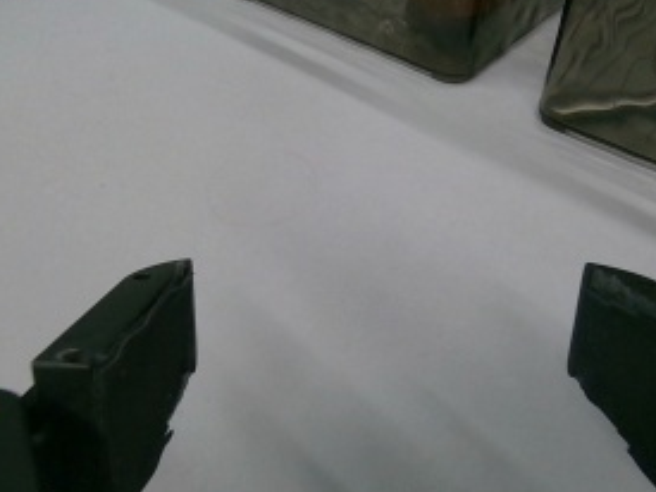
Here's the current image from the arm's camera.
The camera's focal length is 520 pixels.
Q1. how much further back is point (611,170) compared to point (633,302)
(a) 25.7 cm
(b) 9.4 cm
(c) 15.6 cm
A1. (b) 9.4 cm

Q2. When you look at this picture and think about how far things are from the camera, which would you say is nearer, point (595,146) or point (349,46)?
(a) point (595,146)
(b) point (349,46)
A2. (a) point (595,146)

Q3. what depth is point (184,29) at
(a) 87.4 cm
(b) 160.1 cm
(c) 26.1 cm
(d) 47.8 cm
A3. (c) 26.1 cm

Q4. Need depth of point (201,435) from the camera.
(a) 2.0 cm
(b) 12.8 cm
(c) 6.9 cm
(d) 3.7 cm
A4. (b) 12.8 cm

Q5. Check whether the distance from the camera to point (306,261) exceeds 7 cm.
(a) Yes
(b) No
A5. (a) Yes

